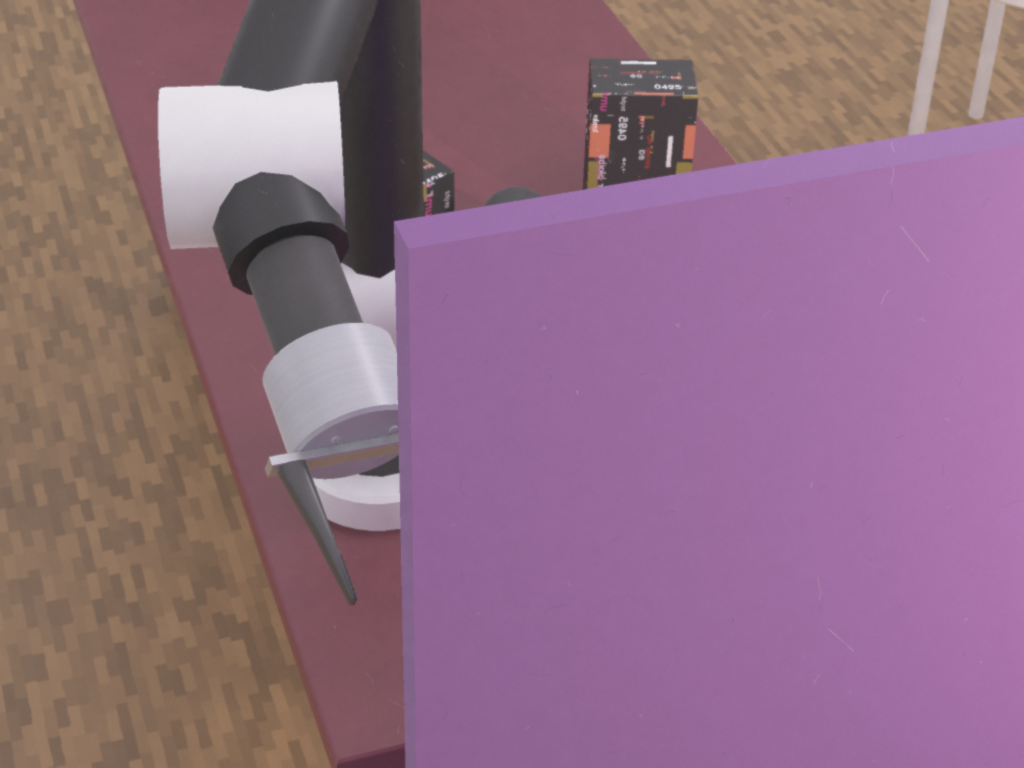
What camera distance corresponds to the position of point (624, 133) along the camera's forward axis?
1.663 meters

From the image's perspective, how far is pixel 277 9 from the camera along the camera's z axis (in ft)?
3.620

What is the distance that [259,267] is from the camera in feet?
3.460

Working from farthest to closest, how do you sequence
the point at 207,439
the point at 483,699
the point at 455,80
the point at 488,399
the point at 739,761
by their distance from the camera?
the point at 207,439 → the point at 455,80 → the point at 739,761 → the point at 483,699 → the point at 488,399

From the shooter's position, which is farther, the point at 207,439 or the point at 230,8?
the point at 207,439

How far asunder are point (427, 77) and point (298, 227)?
94.1 cm

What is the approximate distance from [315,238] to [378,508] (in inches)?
14.79

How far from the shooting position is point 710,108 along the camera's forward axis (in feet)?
11.722

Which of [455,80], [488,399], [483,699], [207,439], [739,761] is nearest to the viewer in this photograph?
[488,399]

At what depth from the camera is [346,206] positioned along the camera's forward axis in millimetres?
1269

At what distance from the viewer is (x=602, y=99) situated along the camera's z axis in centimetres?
164.2

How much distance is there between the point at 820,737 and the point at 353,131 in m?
0.506

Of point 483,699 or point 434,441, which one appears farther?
point 483,699

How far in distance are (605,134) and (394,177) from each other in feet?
1.458

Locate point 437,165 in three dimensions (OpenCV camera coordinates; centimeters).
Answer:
(-6.8, -19.9, 169.7)

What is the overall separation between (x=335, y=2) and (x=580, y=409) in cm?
41.7

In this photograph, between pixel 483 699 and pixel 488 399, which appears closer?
pixel 488 399

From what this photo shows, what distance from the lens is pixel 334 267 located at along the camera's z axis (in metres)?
1.057

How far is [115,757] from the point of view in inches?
90.13

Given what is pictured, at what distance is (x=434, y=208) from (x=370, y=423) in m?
0.715

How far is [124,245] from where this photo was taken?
10.383 ft

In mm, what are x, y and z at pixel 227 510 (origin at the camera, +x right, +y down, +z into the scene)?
(-404, 180, 2647)

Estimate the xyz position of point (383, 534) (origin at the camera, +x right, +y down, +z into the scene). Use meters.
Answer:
(-0.097, 0.114, 1.408)
